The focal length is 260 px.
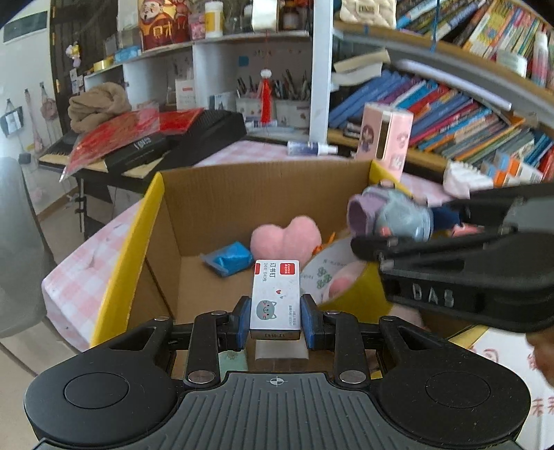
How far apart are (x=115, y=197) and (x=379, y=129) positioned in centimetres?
139.8

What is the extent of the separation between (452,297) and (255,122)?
757mm

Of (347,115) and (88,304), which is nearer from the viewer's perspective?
(88,304)

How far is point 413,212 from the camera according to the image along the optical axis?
149 mm

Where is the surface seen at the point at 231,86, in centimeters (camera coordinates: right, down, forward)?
(-17.2, -55.2, 81.1)

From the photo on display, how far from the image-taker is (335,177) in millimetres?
276

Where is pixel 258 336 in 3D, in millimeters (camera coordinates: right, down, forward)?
(-11, 53, 133)

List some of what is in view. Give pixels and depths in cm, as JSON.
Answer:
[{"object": "staple pack", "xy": [275, 294], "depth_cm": 14.3}, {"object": "box", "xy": [194, 215], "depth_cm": 27.5}]

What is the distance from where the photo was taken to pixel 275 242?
0.882ft

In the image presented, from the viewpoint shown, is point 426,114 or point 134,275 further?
point 426,114

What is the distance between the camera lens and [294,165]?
0.262 m

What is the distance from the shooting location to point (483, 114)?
426mm

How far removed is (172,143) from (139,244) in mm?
467

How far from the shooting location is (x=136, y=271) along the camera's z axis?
0.157 metres

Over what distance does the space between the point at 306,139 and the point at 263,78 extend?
0.212 metres

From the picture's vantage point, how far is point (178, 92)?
0.760 metres

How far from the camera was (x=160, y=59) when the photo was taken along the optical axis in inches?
33.44

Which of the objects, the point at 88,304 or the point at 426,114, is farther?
the point at 426,114
